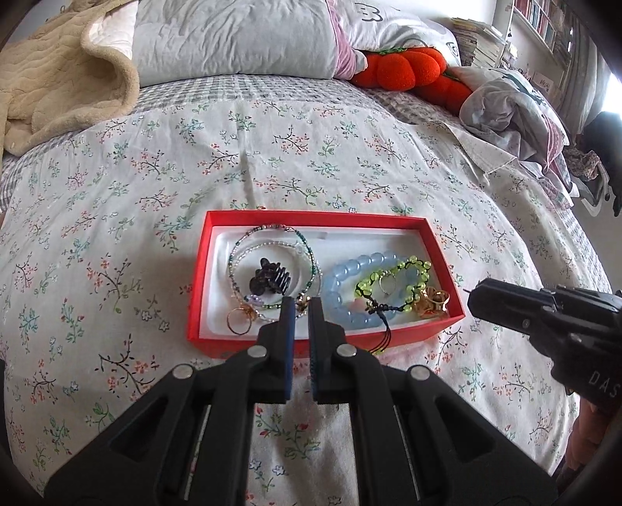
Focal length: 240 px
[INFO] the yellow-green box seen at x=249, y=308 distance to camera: Not in the image.
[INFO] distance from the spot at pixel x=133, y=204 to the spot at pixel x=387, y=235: 0.28 m.
